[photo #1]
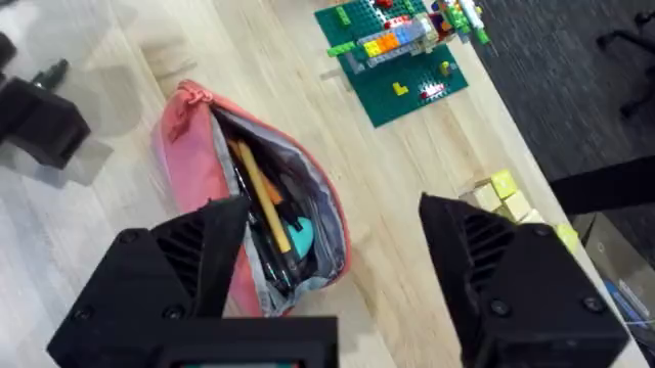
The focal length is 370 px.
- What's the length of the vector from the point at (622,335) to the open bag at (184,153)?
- 0.296 m
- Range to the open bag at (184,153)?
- 0.309 m
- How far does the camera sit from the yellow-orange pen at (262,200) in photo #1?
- 0.347 m
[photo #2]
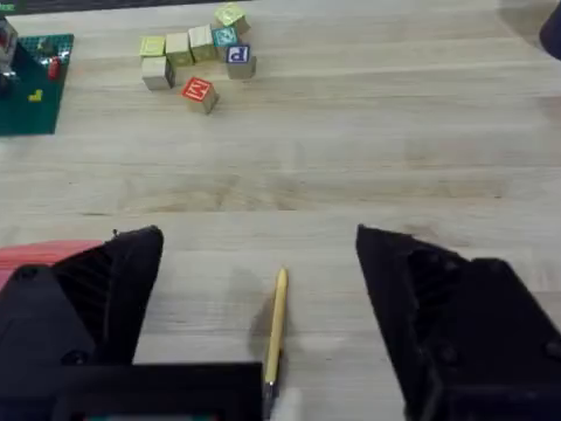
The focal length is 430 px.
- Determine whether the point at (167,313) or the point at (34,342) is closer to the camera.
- the point at (34,342)
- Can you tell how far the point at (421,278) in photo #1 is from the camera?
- 0.425 m
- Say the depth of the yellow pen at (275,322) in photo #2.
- 0.436 m
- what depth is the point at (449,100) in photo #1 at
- 0.495 m
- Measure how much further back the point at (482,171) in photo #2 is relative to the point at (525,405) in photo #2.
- 0.389 m
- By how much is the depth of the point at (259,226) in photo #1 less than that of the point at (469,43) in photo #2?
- 0.206 m
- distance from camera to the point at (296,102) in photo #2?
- 0.534 m
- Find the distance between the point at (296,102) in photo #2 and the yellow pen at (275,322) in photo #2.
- 0.268 m
